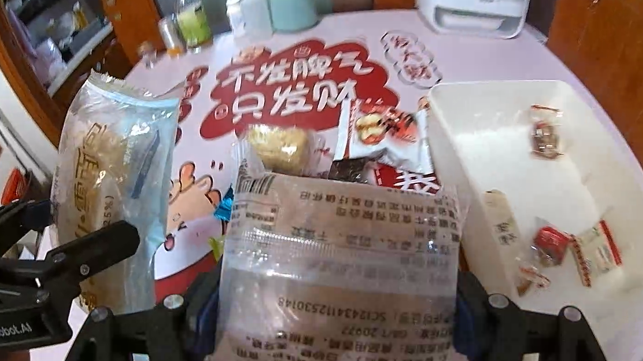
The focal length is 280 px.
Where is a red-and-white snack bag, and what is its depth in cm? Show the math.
Location: (368, 127)
Opposite edges: (338, 128), (423, 141)
Apparent size = √((423 − 338)² + (141 − 128)²) = 86 px
Physical size ≈ 10.2 cm
Depth = focal length × physical size ÷ apparent size = 280 × 10.2 ÷ 86 = 33.2 cm
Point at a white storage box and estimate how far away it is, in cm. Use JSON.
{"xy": [478, 123], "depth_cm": 34.1}
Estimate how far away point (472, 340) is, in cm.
6.2
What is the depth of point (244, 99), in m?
0.45
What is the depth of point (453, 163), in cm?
25.5
